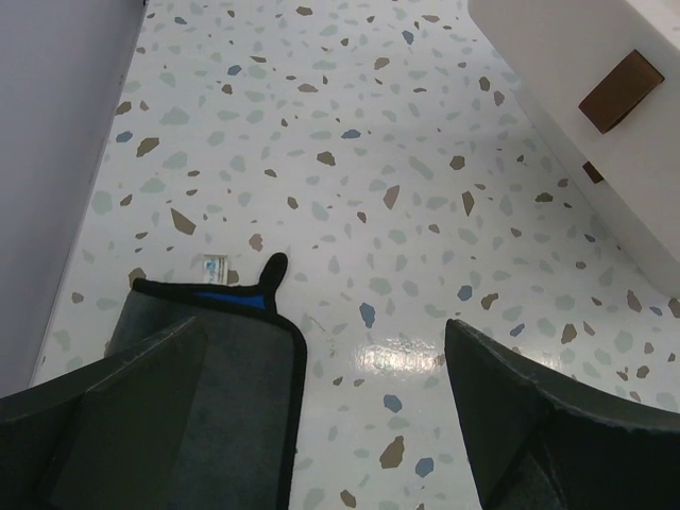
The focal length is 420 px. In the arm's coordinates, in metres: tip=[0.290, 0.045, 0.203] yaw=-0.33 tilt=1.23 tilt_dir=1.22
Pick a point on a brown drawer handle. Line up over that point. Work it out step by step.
Brown drawer handle: pixel (633, 79)
Spot straight below the gripper: (321, 381)
Offset right in the picture ≈ 0.145 m
Offset up in the picture ≈ 0.119 m
Picture right, in the arm's axes = (cos(yaw), sin(yaw)) = (cos(-0.33), sin(-0.33)) = (0.946, -0.324)
Picture up, in the arm's axes = (-sin(yaw), cos(yaw)) = (0.324, 0.946)
Move = offset right × picture right + offset up × picture up = 0.145 × (0.946, -0.324) + 0.119 × (0.324, 0.946) = (0.176, 0.066) m
Goal = tip + move = (0.290, 0.045) + (0.176, 0.066) = (0.466, 0.111) m
Length of the move = √(0.176² + 0.066²) = 0.188 m
Already lined up (within 0.02 m)? 0.188 ≥ 0.02, so no
